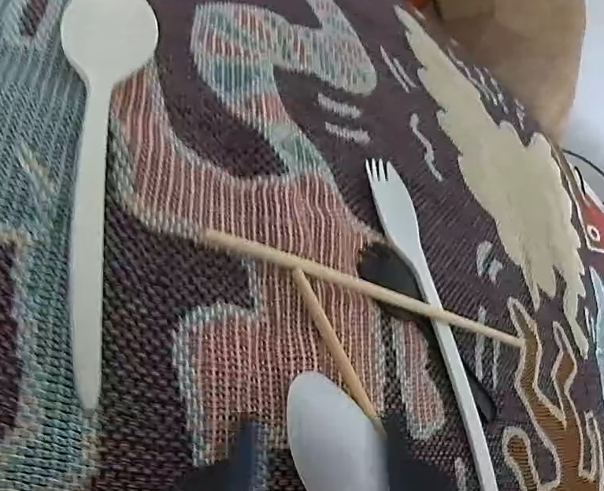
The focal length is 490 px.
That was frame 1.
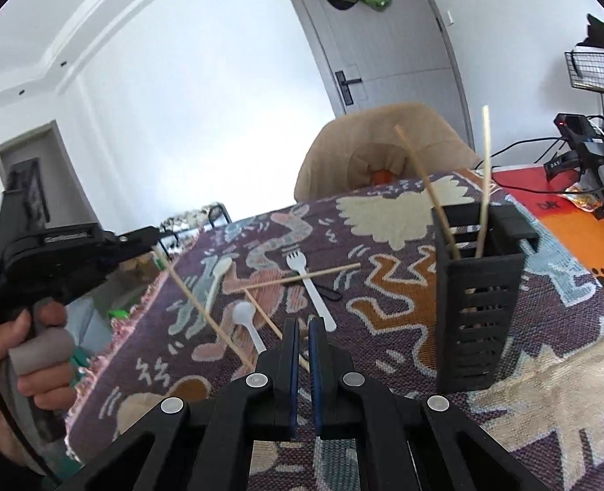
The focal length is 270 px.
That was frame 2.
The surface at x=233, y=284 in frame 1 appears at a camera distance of 15.4 centimetres.
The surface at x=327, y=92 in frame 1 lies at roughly 23.5 centimetres from the camera.
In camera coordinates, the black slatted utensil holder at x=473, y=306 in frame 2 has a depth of 12.2 centimetres.
